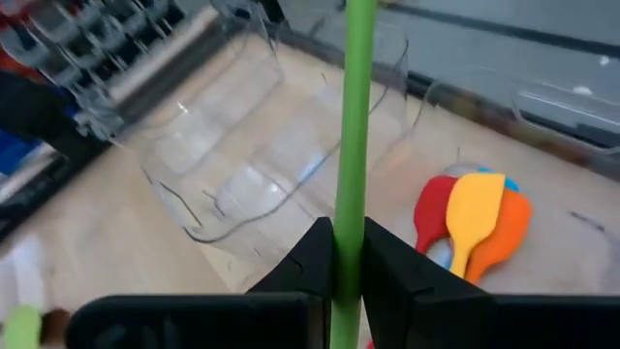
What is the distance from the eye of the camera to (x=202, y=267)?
34.8 cm

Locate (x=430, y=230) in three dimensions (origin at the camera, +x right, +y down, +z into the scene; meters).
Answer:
(0.105, 0.048, 0.275)

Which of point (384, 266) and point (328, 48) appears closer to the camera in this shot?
point (384, 266)

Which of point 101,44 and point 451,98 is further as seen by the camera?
point 101,44

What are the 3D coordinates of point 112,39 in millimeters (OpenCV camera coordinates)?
(-1152, -792, 1795)

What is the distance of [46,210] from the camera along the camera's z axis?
51.0cm

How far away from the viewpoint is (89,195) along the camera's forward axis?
49.2 centimetres

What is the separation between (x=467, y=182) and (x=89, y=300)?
17.53 inches

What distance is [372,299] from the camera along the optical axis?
0.081m

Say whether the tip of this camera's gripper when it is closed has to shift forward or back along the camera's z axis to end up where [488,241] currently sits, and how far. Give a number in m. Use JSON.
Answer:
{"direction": "forward", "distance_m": 0.129}

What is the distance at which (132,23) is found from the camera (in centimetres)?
182.0

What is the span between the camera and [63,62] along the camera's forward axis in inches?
67.82

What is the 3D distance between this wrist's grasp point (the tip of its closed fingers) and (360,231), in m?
0.024

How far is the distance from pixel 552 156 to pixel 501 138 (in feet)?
0.148

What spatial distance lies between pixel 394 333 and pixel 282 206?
293mm

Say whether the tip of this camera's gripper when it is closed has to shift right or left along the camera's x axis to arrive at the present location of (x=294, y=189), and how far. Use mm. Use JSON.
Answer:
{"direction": "left", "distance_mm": 31}

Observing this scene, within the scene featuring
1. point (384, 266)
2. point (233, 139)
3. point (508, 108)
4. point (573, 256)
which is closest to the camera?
point (384, 266)

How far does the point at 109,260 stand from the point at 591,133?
1.746 feet

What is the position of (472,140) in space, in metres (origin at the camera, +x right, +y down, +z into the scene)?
(0.163, -0.036, 0.315)

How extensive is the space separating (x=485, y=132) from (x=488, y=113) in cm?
1.8

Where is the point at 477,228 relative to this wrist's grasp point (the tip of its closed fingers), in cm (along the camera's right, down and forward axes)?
(11.8, 2.2, 13.3)

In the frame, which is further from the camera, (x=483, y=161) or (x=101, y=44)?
(x=101, y=44)

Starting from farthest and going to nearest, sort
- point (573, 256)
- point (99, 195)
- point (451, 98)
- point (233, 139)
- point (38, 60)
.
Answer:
1. point (38, 60)
2. point (99, 195)
3. point (233, 139)
4. point (451, 98)
5. point (573, 256)

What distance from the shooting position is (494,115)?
30.8 cm

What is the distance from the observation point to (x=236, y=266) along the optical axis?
334 millimetres

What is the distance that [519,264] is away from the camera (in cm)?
24.7

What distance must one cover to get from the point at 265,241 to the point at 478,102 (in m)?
0.264
